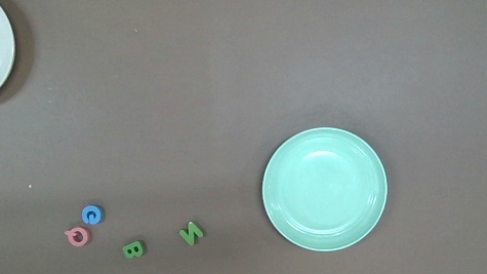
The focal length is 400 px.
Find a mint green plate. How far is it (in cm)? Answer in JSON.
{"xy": [325, 183], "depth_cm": 64.8}
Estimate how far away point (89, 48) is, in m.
0.642
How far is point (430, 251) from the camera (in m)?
0.657
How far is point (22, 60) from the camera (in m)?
0.645
